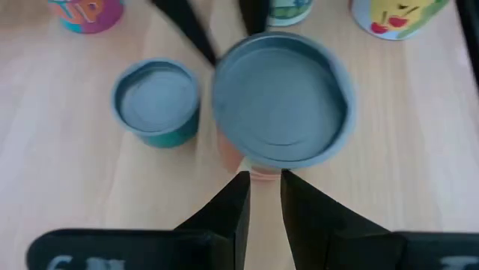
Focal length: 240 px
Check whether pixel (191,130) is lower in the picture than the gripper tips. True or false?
False.

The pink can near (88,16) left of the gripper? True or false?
true

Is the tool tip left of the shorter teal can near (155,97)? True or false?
false

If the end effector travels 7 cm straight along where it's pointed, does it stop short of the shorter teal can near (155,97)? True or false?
true

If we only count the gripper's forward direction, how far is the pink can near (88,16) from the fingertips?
About 5.5 in along the axis.

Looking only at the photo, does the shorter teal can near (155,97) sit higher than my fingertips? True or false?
True.

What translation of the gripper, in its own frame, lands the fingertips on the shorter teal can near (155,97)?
You'd move 3.0 in left, 0.8 in up and 3.5 in forward.

